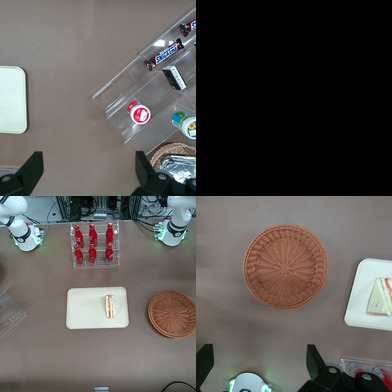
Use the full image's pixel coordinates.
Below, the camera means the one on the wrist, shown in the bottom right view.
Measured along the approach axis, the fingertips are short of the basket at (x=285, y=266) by 44 centimeters.
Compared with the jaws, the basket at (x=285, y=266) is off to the right.
